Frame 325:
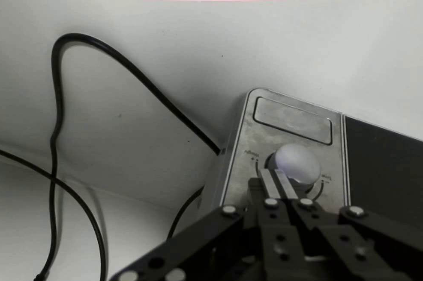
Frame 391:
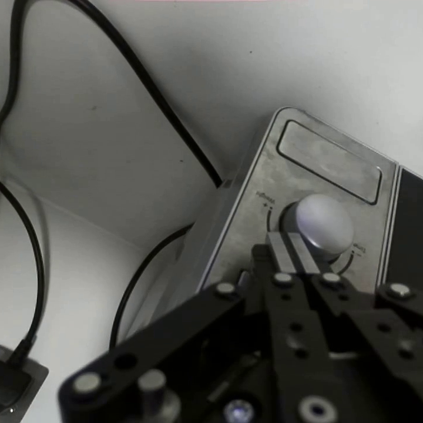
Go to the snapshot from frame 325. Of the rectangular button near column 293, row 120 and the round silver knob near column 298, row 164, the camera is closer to the round silver knob.
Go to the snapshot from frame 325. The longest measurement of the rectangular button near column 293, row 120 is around 0.06 metres.
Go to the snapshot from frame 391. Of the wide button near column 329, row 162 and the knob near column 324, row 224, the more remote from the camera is the wide button.
